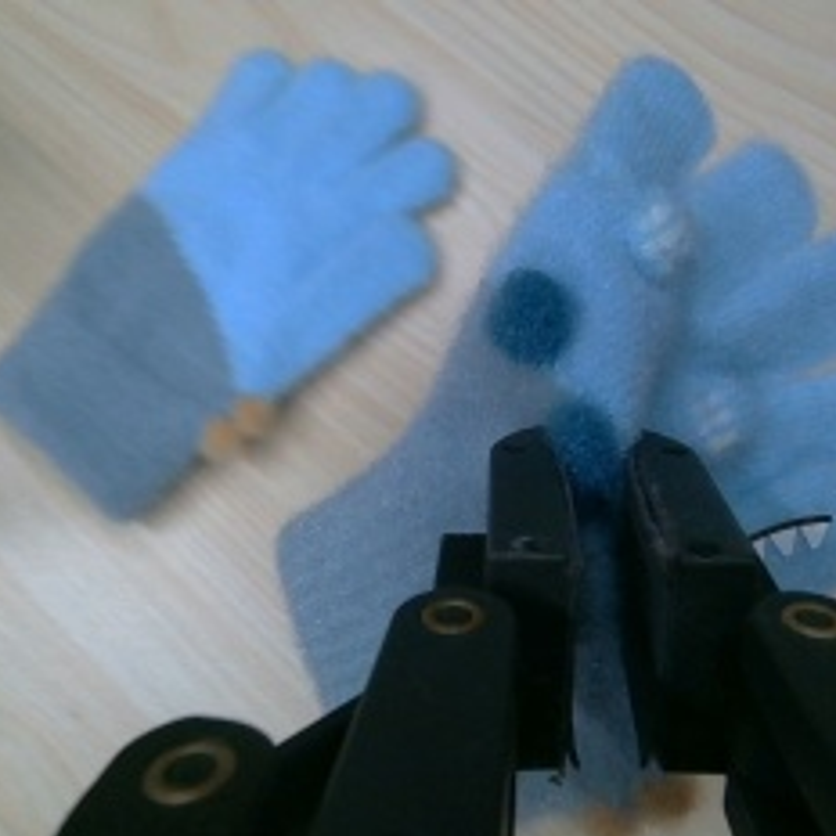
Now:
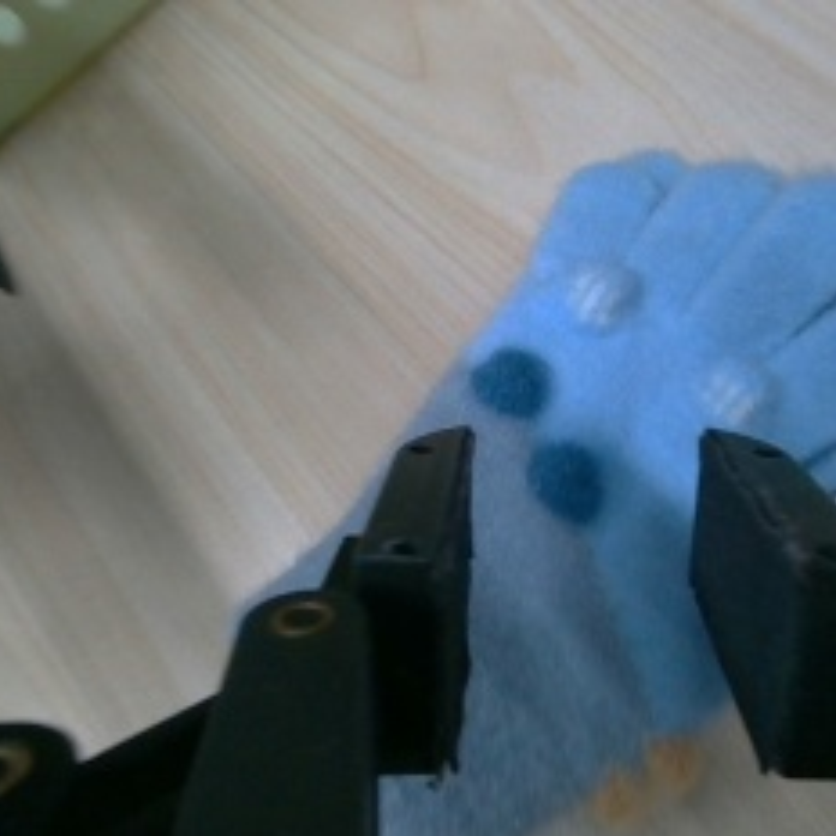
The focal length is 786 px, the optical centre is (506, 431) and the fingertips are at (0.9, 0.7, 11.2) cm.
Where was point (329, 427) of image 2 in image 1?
[19, 252]
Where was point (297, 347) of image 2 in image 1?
out of view
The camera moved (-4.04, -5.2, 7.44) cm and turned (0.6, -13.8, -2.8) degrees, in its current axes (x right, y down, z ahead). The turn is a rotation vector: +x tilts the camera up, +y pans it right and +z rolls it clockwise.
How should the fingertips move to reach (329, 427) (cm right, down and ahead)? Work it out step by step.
In image 1: (19, 252)
Lens distortion: small
With the camera's turn undone = (19, 252) rotated by (-0.6, 13.8, 2.8) degrees = (259, 262)
Shift in y = 262 - 427 = -165 px
Pixels from centre = 262 - 431 = -169 px
Depth = (focal length · move down - pixels from centre · move ahead) / shift = (786 · (-5.2) - (-169) · 7.44) / (-165) = (-4087.2 - (-1257.36)) / (-165) = -2829.84 / (-165) = 17.2 cm
Right of the camera = (x - centre x) · depth / focal length = (329 - 506) · 17.2 / 786 = -3.9 cm
Down from the camera = (y - centre y) · depth / focal length = (427 - 431) · 17.2 / 786 = -0.1 cm
Offset = (right, down, depth) - fingertips = (-3.9, -0.1, 17.2) - (0.9, 0.7, 11.2) = (-4.8, -0.8, 6.0) cm
Between the fingers? no
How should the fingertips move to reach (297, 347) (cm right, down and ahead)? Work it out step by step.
In image 1: out of view, so can't triangulate
Estimated depth ≈ 17.7 cm
Right of the camera = (x - centre x) · depth / focal length = (297 - 506) · 17.7 / 786 = -4.7 cm
Down from the camera = (y - centre y) · depth / focal length = (347 - 431) · 17.7 / 786 = -1.9 cm
Offset = (right, down, depth) - fingertips = (-4.7, -1.9, 17.7) - (0.9, 0.7, 11.2) = (-5.6, -2.6, 6.5) cm
Between the fingers? no
